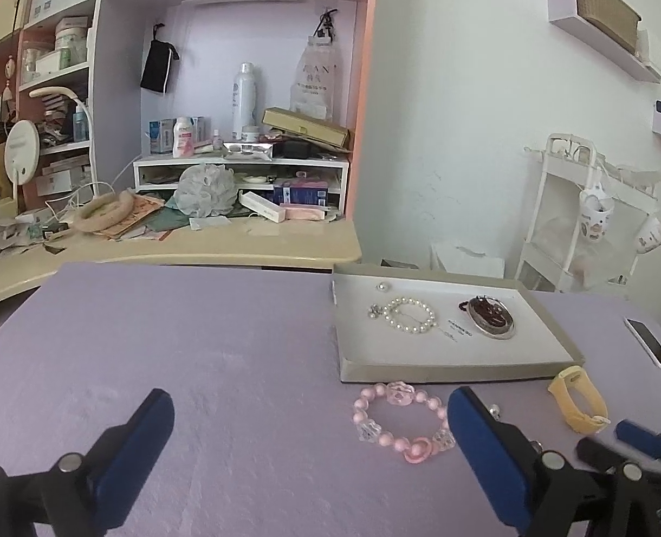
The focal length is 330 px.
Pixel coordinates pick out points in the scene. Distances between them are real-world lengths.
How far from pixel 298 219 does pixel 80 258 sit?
17.17 inches

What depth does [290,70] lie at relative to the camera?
2.468 feet

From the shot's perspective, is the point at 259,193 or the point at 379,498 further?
the point at 259,193

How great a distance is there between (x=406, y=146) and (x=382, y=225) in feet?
0.808

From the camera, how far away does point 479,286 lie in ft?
1.511

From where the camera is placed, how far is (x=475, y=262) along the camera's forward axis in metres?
0.969

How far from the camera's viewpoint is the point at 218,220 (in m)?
0.639

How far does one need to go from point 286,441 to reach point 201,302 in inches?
8.28

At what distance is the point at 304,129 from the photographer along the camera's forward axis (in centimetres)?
69.7

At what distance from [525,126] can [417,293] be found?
77.3cm

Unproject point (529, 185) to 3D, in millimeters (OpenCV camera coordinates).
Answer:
(636, -279, 907)

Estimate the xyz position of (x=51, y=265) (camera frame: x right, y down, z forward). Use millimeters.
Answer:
(-488, -19, 434)

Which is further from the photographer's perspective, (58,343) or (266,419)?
(58,343)

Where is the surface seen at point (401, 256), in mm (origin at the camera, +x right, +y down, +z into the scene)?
(220, -39, 1025)

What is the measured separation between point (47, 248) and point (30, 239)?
0.301 ft

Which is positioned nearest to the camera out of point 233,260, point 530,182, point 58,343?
point 58,343

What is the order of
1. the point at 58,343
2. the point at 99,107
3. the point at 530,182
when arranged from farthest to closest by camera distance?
the point at 530,182 → the point at 99,107 → the point at 58,343

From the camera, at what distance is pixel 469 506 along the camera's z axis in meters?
0.178

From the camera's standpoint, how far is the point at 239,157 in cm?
66.0

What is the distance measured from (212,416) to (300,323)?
148 millimetres

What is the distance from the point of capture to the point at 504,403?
271mm

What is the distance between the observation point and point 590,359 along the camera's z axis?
0.342 m

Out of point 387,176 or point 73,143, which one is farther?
point 387,176
